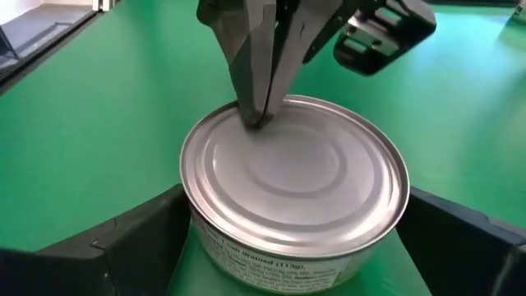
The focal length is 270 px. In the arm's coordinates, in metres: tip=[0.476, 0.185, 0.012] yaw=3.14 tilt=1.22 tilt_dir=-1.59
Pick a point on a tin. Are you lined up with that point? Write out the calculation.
Tin: pixel (292, 178)
Going straight down, the gripper lands at: (292, 194)
Error right in the image ≈ -0.001 m
Error up in the image ≈ -0.003 m
Image right, in the arm's axes = (cos(yaw), sin(yaw)) = (cos(3.14), sin(3.14)) = (-1.000, 0.002)
Image up, in the arm's axes = (-sin(yaw), cos(yaw)) = (-0.002, -1.000)
Move = error right × image right + error up × image up = -0.001 × (-1.000, 0.002) + (-0.003) × (-0.002, -1.000) = (0.001, 0.003) m
New position = tip + move = (0.476, 0.185) + (0.001, 0.003) = (0.477, 0.188) m
Distance to move = √(0.001² + 0.003²) = 0.003 m
Lined up (within 0.02 m)? 0.003 < 0.02, so yes
